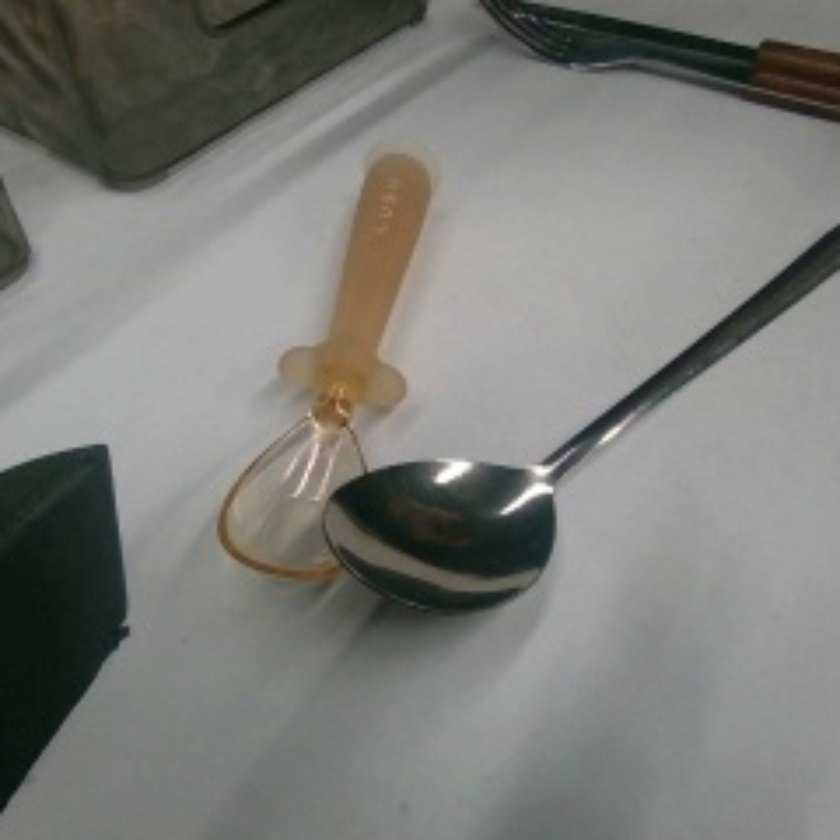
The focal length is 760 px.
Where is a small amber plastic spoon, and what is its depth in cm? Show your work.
Location: (309, 463)
Edges: (305, 346), (404, 383)
Size in pixels = √((404 − 305)² + (383 − 346)²) = 106 px
True size ≈ 2.2 cm
Depth = focal length × true size / size in pixels = 760 × 2.2 / 106 = 15.8 cm
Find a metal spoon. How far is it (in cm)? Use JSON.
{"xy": [439, 526], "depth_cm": 12.7}
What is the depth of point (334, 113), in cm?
24.2
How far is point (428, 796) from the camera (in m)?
0.12
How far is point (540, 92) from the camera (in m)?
0.26
